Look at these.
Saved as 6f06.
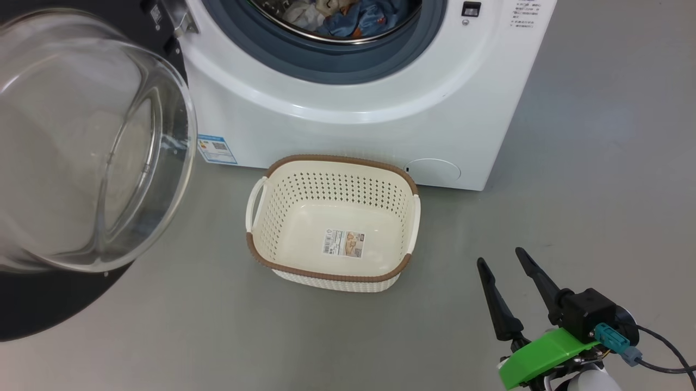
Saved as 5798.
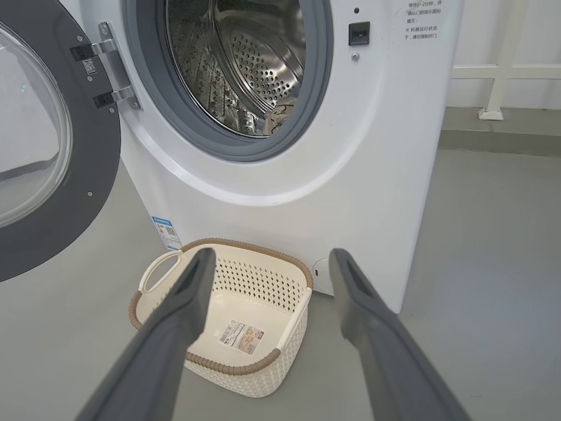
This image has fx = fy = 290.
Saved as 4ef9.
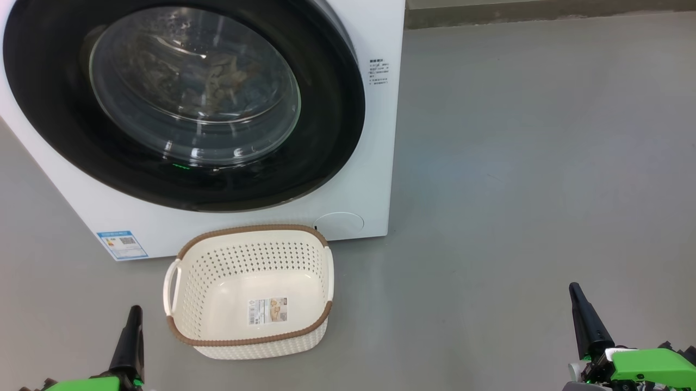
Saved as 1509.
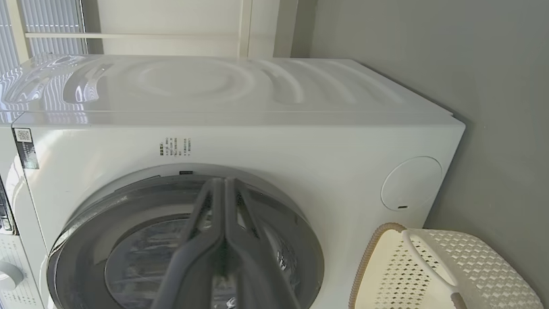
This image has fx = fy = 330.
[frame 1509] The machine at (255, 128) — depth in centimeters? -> 45.5 cm
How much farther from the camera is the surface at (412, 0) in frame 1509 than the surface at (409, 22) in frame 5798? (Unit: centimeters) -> 41.5 cm
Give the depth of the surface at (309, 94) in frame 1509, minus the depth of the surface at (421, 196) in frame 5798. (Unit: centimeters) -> 20.9 cm
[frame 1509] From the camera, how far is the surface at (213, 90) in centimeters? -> 53.5 cm
